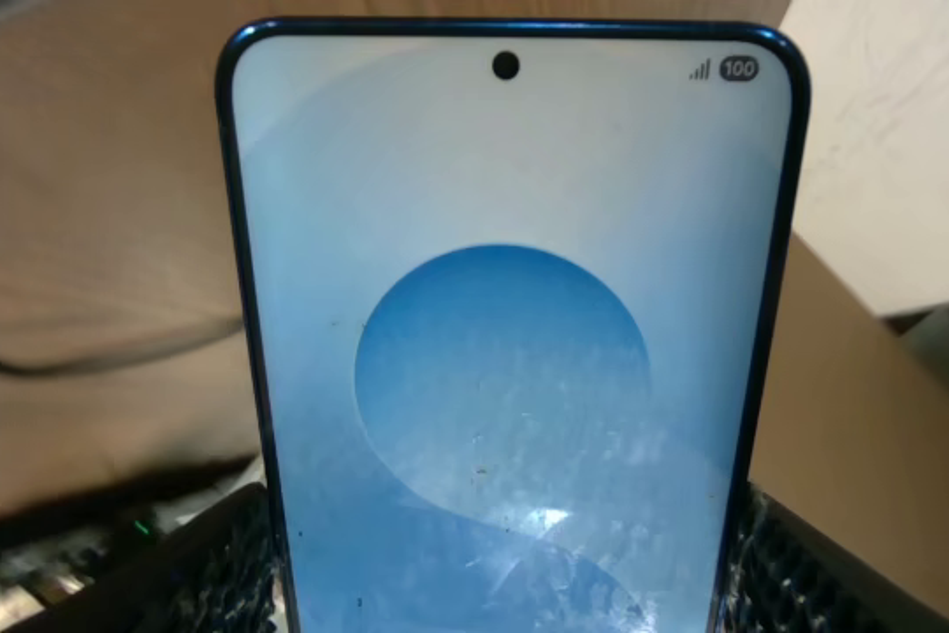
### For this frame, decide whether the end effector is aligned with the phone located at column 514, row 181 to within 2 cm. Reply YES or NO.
NO

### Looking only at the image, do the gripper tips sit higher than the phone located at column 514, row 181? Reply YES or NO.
NO

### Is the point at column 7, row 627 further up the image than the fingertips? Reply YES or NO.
NO

